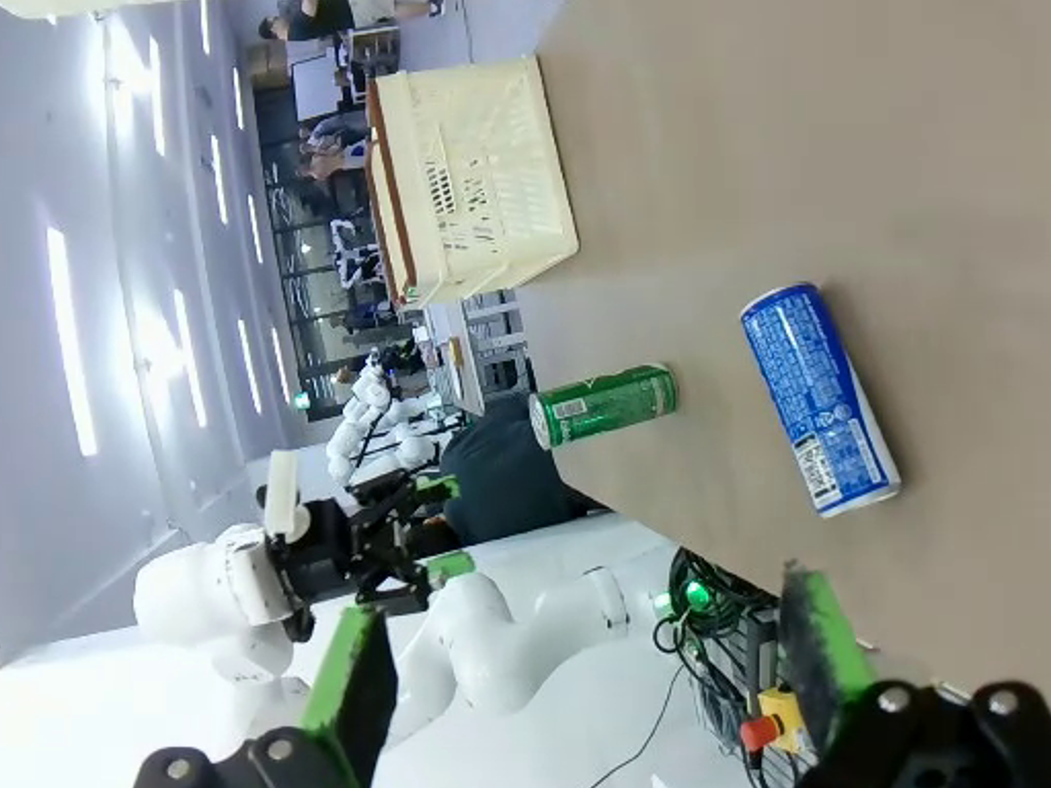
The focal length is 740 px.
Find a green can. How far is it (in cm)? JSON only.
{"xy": [604, 405], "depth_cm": 68.0}
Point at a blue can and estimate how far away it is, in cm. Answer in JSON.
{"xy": [828, 421], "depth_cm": 39.8}
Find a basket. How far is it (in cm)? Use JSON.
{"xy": [462, 171], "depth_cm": 81.1}
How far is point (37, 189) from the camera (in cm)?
252.6
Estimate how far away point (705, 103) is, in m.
0.52
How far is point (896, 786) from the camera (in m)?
0.09
